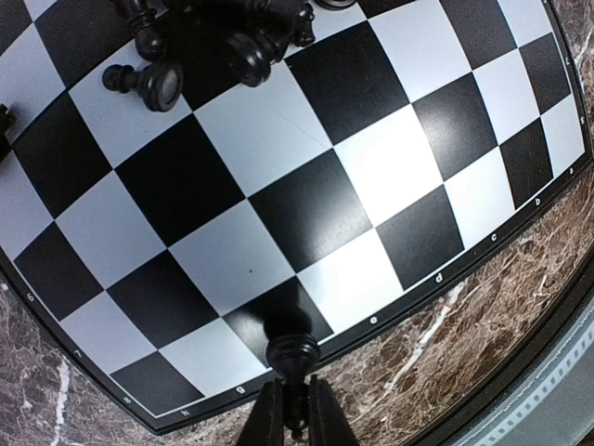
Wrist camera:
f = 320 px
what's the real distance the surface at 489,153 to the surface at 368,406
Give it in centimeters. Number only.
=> 14.8
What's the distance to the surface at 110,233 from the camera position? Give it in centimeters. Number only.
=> 9.6
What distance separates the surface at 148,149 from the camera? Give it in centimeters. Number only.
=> 9.0
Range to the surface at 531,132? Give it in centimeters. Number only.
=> 10.6
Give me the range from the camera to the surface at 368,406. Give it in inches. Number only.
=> 6.3
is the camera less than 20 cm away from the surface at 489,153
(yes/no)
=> yes
